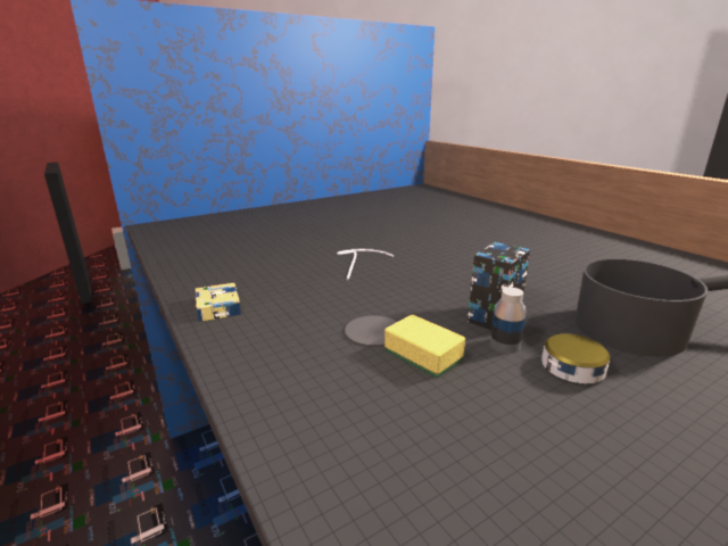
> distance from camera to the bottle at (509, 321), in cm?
64.9
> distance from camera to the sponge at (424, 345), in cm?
61.9
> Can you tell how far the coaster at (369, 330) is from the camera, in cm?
72.7
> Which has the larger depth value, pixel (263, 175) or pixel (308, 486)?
pixel (263, 175)
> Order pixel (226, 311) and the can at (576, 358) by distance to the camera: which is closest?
can at (576, 358)
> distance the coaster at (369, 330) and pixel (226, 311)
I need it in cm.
25.9
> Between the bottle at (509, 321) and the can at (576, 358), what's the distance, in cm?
10.2
